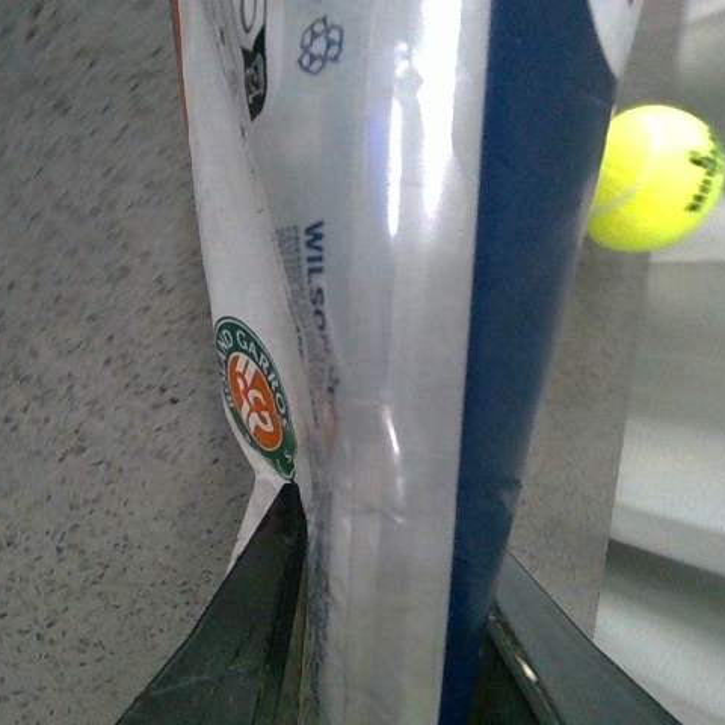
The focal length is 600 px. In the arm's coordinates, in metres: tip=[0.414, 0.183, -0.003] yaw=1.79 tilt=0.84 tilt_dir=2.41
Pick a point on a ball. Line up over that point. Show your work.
Ball: pixel (665, 159)
Going straight down, the gripper lands at: (100, 424)
Gap right in the image ~ 0.231 m
Gap up in the image ~ 0.105 m
Image right, in the arm's axes = (cos(yaw), sin(yaw)) = (cos(1.79), sin(1.79)) = (-0.217, 0.976)
Image up, in the arm's axes = (-sin(yaw), cos(yaw)) = (-0.976, -0.217)
Move = gap right * image right + gap up * image up = 0.231 * (-0.217, 0.976) + 0.105 * (-0.976, -0.217) = (-0.153, 0.203) m
New position = tip + move = (0.414, 0.183) + (-0.153, 0.203) = (0.261, 0.386) m
Distance to move = sqrt((-0.153)**2 + 0.203**2) = 0.254 m
Already lined up (within 0.02 m)? 0.254 >= 0.02, so no
